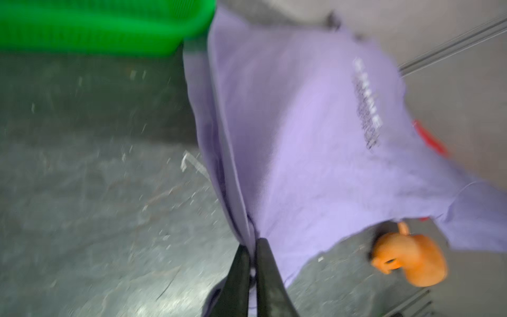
Question: In the displayed image, does the lavender cloth near column 321, row 164 lie down or up relative to the green basket near column 117, row 27? Format: JSON
Answer: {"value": "down"}

Question: Image-frame direction for moving the green basket near column 117, row 27 into line with the gripper: left or right? Format: JSON
Answer: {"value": "right"}

Question: To reach the green basket near column 117, row 27, does the lavender cloth near column 321, row 164 need to go left or right, judging by the image? Format: JSON
Answer: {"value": "left"}

